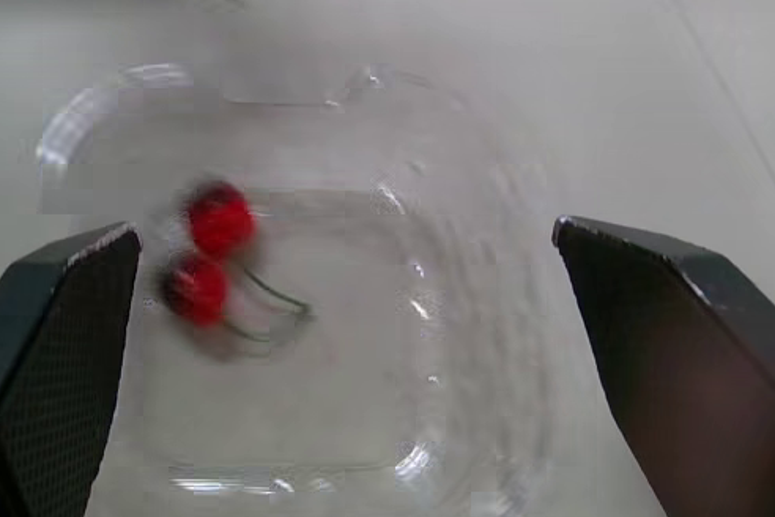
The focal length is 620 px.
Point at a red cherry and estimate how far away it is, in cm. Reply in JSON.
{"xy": [222, 227], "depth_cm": 25.0}
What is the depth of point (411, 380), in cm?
24.6
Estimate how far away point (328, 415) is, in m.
0.240
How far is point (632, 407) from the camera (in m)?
0.079
